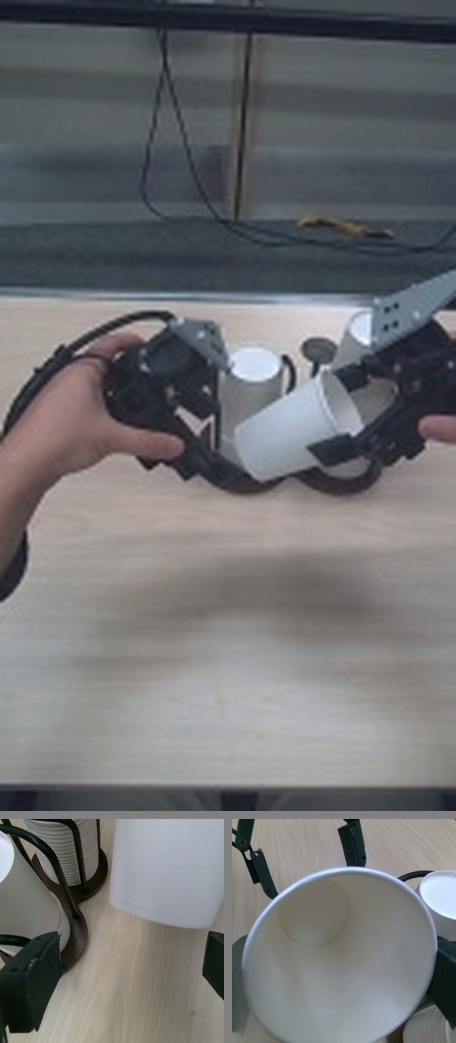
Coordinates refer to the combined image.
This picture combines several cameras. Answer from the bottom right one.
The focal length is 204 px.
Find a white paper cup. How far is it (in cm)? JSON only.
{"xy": [342, 959], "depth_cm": 12.6}
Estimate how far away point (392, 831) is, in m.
0.443
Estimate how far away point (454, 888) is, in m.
0.174
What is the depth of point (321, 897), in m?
0.135
